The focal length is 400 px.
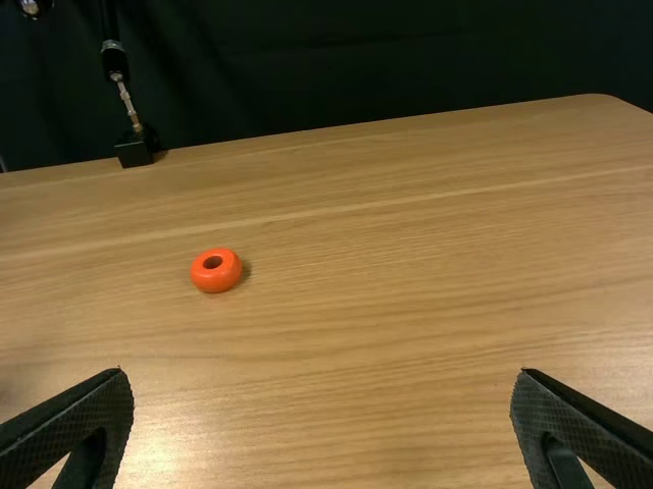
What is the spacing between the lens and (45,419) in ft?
0.223

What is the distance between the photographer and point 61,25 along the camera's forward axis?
58.8cm

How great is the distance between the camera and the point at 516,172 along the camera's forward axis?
43.3 cm

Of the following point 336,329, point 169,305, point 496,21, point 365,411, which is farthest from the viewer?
point 496,21

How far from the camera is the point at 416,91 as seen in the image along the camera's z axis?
669mm

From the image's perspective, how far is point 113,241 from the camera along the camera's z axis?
414 mm

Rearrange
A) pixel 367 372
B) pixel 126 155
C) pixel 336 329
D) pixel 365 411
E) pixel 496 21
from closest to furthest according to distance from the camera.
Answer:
pixel 365 411 < pixel 367 372 < pixel 336 329 < pixel 126 155 < pixel 496 21

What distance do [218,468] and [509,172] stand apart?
39.9cm

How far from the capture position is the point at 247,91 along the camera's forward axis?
0.671 m

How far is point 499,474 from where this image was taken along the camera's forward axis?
0.200m

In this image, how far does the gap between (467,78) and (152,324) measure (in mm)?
618

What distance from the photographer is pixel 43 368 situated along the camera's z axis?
290 mm

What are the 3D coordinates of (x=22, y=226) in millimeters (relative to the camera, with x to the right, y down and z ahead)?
(-351, -23, 463)

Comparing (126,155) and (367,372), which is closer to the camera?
(367,372)

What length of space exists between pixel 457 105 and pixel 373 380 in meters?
0.581

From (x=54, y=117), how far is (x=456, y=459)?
2.536 feet

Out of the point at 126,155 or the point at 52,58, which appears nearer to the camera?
the point at 126,155

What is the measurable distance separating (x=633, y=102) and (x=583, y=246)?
0.539m

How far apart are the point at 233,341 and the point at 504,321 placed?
194 millimetres

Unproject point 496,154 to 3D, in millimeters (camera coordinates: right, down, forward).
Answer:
(211, -111, 472)

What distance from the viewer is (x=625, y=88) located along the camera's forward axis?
0.666 metres

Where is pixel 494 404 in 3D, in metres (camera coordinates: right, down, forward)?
(0.102, 0.093, 0.230)

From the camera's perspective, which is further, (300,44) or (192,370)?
(300,44)
